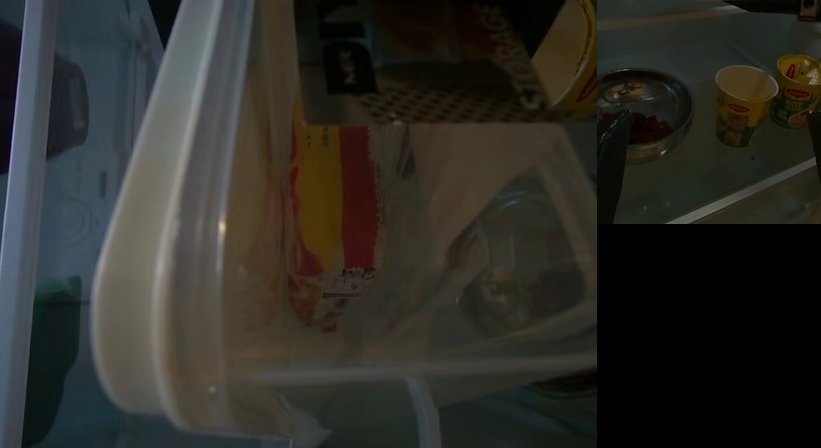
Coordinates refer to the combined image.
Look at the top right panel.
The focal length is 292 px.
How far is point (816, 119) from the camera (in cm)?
10.0
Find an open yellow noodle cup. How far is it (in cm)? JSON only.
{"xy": [745, 102], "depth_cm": 37.5}
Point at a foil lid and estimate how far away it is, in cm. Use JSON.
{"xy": [800, 70], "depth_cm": 46.1}
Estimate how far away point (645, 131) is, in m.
0.41
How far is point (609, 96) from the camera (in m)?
0.41
